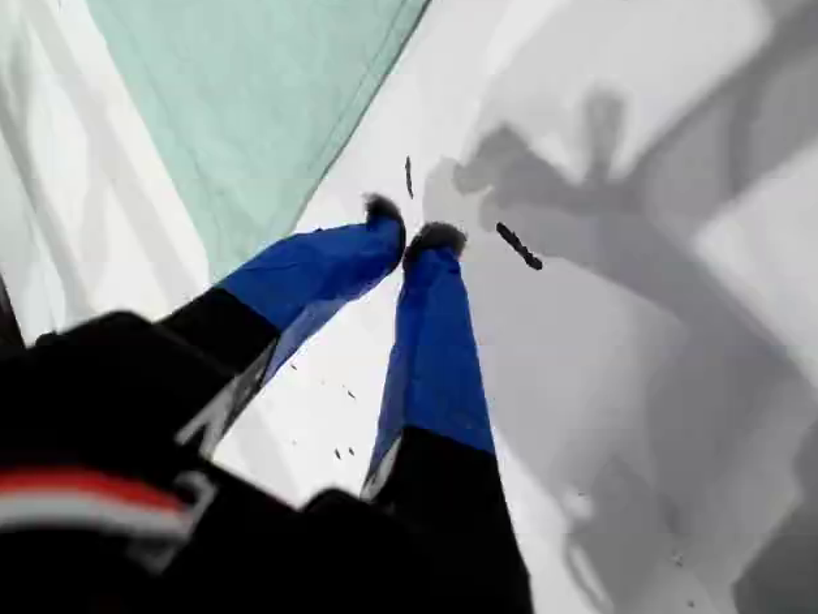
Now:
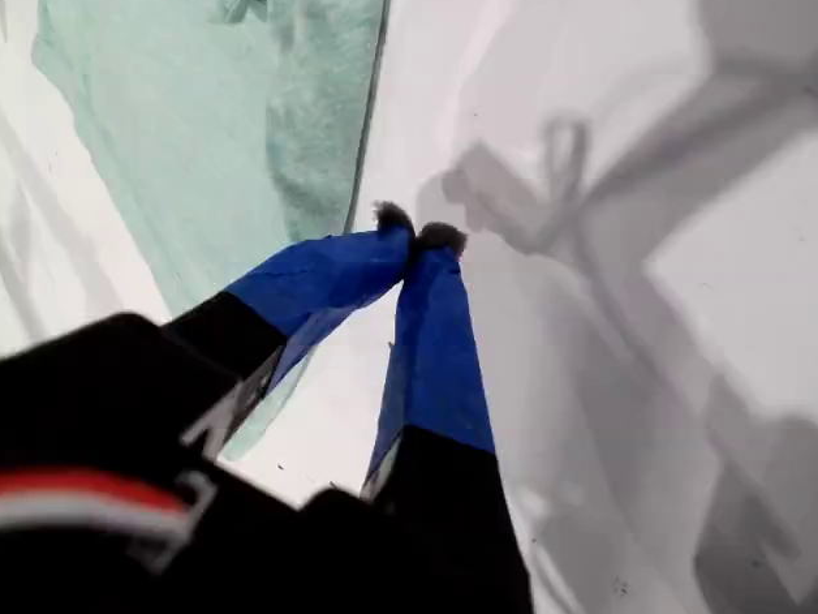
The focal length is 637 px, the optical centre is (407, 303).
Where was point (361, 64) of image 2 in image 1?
out of view
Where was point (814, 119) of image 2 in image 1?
out of view
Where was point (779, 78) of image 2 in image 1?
out of view
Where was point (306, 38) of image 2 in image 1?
out of view
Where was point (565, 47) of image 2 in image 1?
out of view
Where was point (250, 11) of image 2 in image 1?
out of view
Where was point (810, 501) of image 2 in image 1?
out of view
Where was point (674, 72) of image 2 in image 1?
out of view
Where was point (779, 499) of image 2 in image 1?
out of view
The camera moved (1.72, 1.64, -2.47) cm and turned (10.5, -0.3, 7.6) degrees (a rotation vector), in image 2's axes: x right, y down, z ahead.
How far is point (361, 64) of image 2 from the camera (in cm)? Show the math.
Same point in image 1: out of view, so can't triangulate
Depth by eye: about 20.1 cm
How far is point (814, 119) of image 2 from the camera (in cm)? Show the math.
Same point in image 1: out of view, so can't triangulate
Depth by eye: about 12.0 cm
